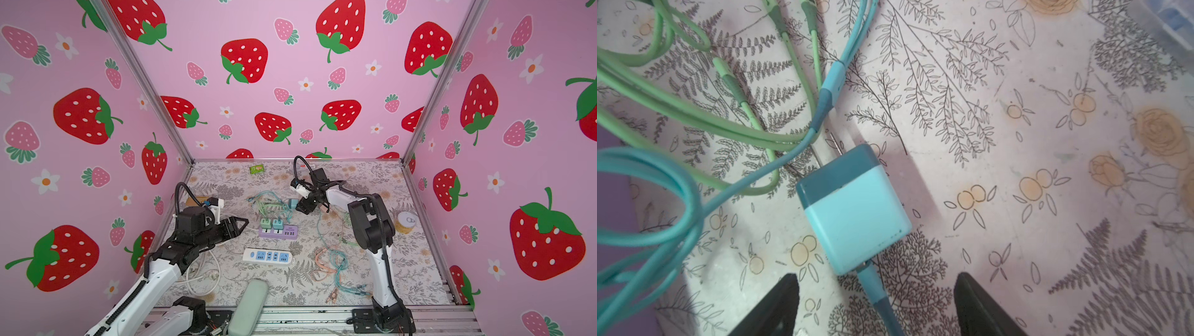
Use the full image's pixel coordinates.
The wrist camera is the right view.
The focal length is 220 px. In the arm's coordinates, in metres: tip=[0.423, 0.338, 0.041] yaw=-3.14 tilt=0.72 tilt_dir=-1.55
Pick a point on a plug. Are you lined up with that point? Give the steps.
Plug: pixel (854, 208)
Spot straight below the gripper: (873, 283)
Offset right in the image: about -0.008 m
Offset up in the image: about 0.031 m
Image right, in the arm's axes = (cos(yaw), sin(yaw)) = (cos(-3.14), sin(-3.14)) = (-1.000, -0.002)
Image up, in the arm's axes = (-sin(yaw), cos(yaw)) = (0.002, -1.000)
Move = offset right * image right + offset up * image up = -0.008 * (-1.000, -0.002) + 0.031 * (0.002, -1.000) = (0.008, -0.031) m
New position = tip + move = (0.423, 0.338) + (0.008, -0.031) = (0.431, 0.307) m
Distance to move = sqrt(0.008^2 + (-0.031)^2) = 0.032 m
Lined up (within 0.02 m)? 0.032 >= 0.02, so no
